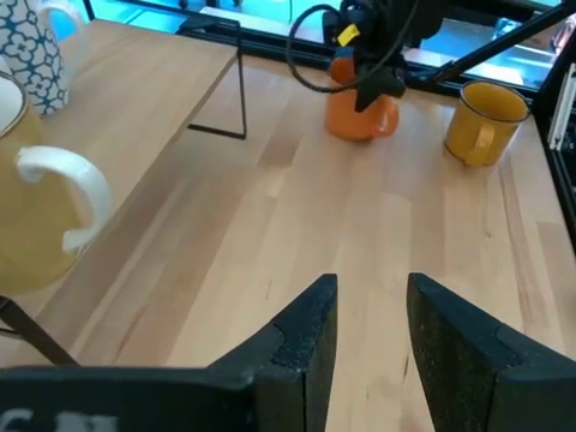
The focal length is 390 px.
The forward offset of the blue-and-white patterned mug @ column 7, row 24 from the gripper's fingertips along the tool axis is 0.245 m.
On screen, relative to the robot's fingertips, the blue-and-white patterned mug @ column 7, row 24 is higher.
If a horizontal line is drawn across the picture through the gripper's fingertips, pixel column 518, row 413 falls below it.
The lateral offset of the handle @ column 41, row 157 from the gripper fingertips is 0.161 m left.
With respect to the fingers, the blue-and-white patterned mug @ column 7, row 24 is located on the left.
